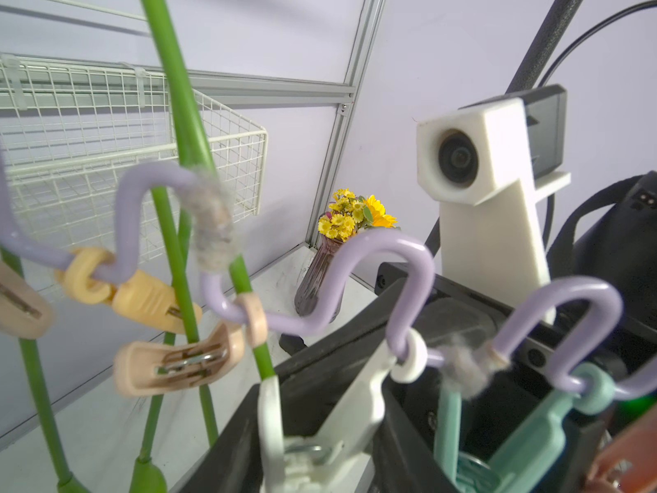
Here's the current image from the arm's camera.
[INFO] the mint clothespin @ (531, 434) horizontal side vs hand: right
[INFO] end effector lateral offset to the white clothespin @ (361, 405): right: 0.4 inches
